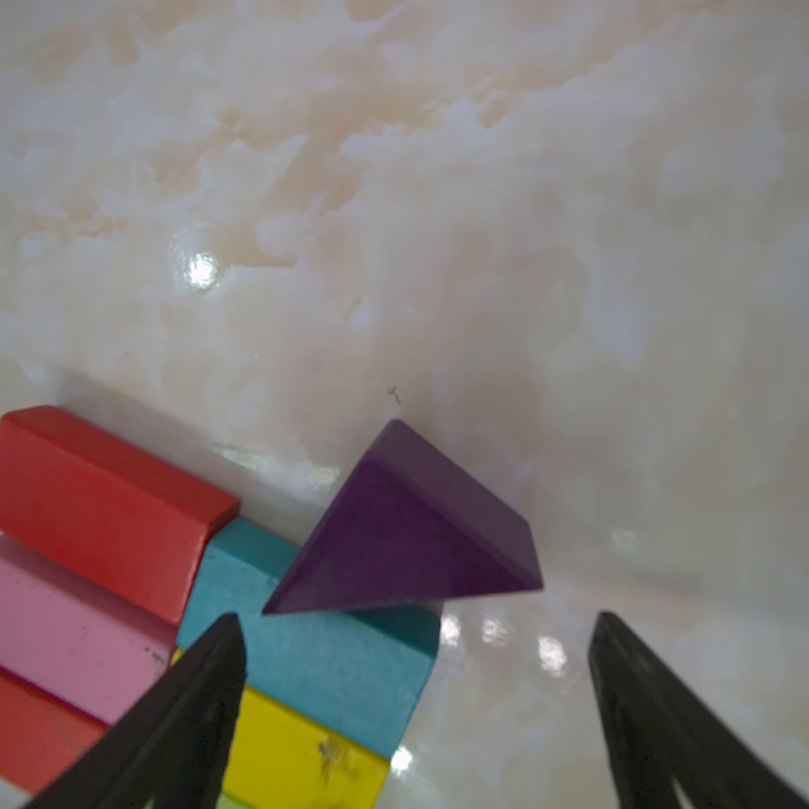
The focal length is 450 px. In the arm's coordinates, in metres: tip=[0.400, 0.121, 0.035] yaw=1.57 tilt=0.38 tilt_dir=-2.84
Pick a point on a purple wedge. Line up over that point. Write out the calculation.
Purple wedge: pixel (408, 532)
Where the gripper would land: (430, 582)
Gap right in the picture: about -0.001 m
Gap up in the picture: about 0.025 m
Picture right, in the arm's axes = (cos(yaw), sin(yaw)) = (cos(1.57), sin(1.57)) = (0.001, 1.000)
Picture up, in the arm's axes = (-sin(yaw), cos(yaw)) = (-1.000, 0.001)
Move = gap right * picture right + gap up * picture up = -0.001 * (0.001, 1.000) + 0.025 * (-1.000, 0.001) = (-0.025, -0.001) m
Target = tip + move = (0.400, 0.121) + (-0.025, -0.001) = (0.375, 0.120) m
Distance to move = sqrt((-0.025)^2 + (-0.001)^2) = 0.025 m
Lined up already (within 0.02 m)? 0.025 >= 0.02, so no
